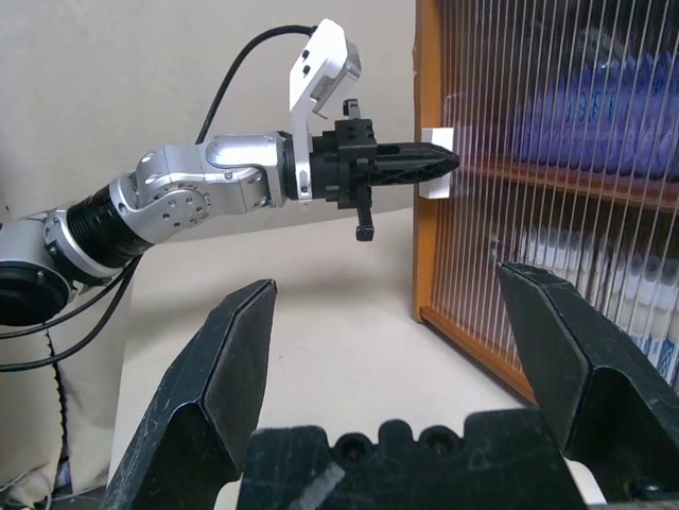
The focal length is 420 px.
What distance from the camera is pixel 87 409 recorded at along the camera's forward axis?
891 millimetres

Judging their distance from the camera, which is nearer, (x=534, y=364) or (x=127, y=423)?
(x=534, y=364)

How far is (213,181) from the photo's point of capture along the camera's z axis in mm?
287

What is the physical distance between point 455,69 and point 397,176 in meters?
0.092

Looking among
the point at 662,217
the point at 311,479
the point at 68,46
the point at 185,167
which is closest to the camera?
the point at 311,479

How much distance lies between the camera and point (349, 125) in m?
0.313

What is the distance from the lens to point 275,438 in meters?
0.061

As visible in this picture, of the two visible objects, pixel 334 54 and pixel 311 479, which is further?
pixel 334 54

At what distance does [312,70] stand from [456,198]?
0.151 metres

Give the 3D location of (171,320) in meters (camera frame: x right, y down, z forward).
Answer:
(-0.169, 0.067, 0.428)

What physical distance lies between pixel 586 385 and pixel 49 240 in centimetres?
34.2

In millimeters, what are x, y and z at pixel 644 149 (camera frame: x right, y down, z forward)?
(158, -54, 210)

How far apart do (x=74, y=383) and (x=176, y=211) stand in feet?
2.538

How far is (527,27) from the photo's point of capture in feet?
0.838

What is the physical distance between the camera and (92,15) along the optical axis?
0.722 meters

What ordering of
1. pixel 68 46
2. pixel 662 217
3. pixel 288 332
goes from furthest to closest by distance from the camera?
pixel 68 46 > pixel 288 332 > pixel 662 217

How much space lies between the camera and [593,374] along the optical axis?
6.5 cm

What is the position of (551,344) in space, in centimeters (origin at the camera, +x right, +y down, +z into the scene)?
(4.1, 1.7, 7.8)

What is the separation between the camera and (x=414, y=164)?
1.024 feet

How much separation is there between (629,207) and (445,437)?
21.9 cm

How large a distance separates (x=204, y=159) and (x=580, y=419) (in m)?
0.278

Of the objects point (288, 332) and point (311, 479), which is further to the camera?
point (288, 332)

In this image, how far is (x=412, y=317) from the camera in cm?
45.0
